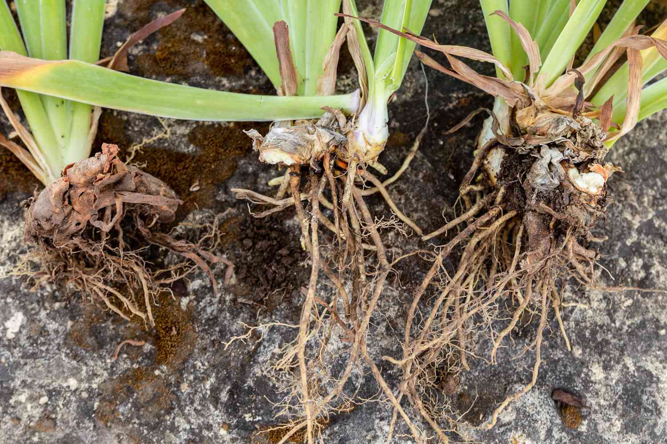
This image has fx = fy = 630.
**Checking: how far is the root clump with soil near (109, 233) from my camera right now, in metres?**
0.331m from the camera.

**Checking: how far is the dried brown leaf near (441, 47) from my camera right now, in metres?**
0.294m from the camera.

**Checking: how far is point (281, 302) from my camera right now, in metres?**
0.347m from the camera.

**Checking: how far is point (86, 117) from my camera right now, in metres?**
0.332m from the camera.

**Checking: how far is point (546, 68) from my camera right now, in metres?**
0.306m from the camera.

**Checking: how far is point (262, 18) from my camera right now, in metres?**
0.326m from the camera.

